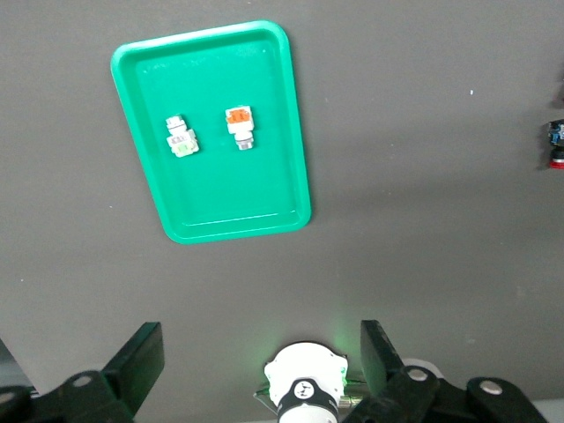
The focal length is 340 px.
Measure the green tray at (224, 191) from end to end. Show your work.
True size ≈ 33.0 cm
Edge pixels: (196, 32), (230, 238)
Apparent size = √((230 - 196)² + (238 - 32)²) = 209 px
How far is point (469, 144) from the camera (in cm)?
56.2
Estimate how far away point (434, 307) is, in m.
0.71
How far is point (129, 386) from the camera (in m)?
0.12
